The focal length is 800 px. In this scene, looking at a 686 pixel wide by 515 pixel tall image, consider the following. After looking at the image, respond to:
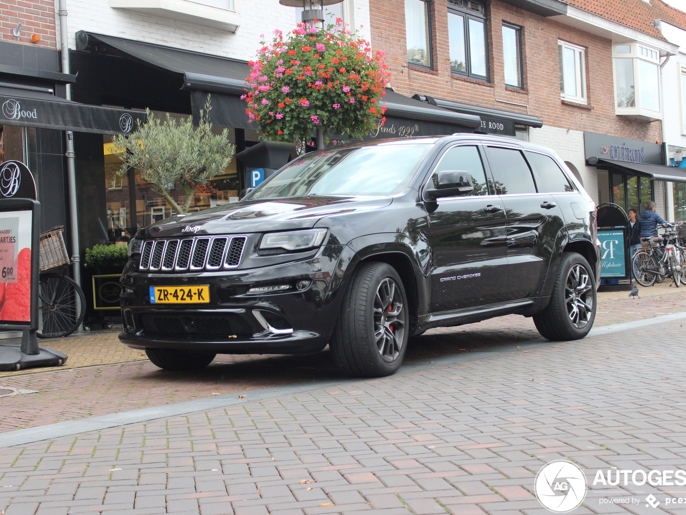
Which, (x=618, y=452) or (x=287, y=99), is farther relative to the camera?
(x=287, y=99)

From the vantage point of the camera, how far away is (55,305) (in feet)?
32.8

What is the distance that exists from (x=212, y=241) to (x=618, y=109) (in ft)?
68.3

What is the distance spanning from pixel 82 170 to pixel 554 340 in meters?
6.65

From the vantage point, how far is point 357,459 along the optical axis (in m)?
3.70

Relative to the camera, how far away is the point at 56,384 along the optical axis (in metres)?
6.27

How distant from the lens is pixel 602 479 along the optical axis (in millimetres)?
3281

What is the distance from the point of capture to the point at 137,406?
5140 mm

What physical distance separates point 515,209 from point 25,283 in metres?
4.38

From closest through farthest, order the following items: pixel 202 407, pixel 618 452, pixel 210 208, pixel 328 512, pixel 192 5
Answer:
pixel 328 512 < pixel 618 452 < pixel 202 407 < pixel 210 208 < pixel 192 5

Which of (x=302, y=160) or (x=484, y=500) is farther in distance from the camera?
(x=302, y=160)

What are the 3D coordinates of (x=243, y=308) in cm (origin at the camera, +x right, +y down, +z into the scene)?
(-66, 34, 530)

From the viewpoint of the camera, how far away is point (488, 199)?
271 inches

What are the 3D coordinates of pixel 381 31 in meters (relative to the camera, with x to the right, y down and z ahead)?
(0.79, -4.59, 16.28)

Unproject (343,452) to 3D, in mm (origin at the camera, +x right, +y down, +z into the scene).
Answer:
(0, 934, 3840)

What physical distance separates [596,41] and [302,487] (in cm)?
2233

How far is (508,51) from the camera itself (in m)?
20.1

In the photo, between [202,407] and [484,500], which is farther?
[202,407]

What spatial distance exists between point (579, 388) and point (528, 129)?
15.5 metres

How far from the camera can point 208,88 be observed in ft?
34.9

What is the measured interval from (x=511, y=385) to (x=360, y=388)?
1.03 metres

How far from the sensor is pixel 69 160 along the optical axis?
10.6 metres

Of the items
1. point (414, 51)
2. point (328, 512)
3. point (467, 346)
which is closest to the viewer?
point (328, 512)
